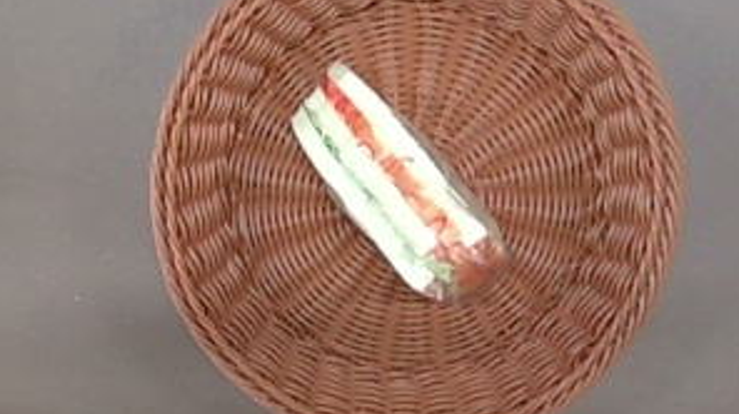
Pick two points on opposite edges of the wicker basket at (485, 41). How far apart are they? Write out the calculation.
Actual size ≈ 29.1 cm
Edges: (153, 187), (680, 187)
Size in pixels = 680 - 153 = 527 px
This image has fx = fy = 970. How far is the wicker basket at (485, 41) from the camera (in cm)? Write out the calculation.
Distance = focal length * actual size / size in pixels = 970 * 29.1 / 527 = 53.6 cm
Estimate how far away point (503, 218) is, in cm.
57.6
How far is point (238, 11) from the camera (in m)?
0.52
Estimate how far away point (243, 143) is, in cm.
57.6
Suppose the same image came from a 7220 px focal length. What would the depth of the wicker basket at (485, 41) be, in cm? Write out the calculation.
Distance = focal length * actual size / size in pixels = 7220 * 29.1 / 527 = 398.7 cm
